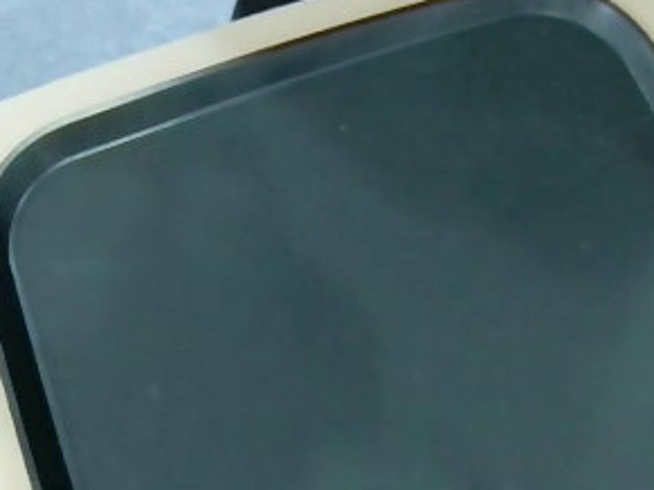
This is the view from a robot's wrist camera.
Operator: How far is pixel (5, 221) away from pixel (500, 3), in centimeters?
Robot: 26.4 cm
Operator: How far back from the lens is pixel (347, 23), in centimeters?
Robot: 38.1 cm
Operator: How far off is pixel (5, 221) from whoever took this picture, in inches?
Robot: 13.6 in
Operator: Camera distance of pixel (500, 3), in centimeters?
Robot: 39.9 cm
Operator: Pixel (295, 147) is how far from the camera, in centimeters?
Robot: 36.9 cm
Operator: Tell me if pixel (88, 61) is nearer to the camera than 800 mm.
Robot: No
